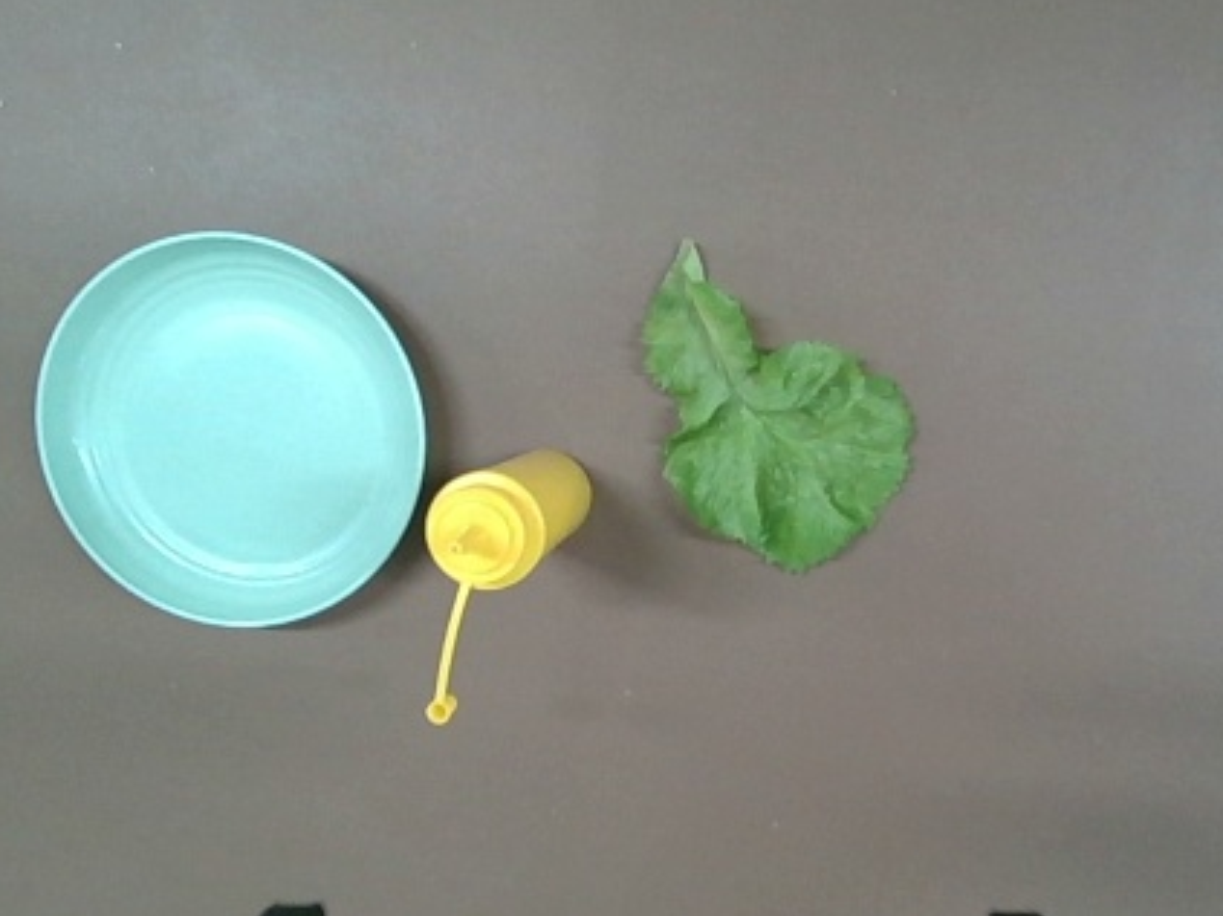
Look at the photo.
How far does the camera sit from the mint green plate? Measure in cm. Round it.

approx. 58 centimetres

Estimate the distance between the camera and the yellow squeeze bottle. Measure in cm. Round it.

approx. 43 centimetres

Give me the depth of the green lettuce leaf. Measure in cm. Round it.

approx. 56 centimetres

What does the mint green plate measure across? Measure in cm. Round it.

approx. 20 centimetres

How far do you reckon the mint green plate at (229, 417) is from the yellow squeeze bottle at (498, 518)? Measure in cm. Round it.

approx. 23 centimetres

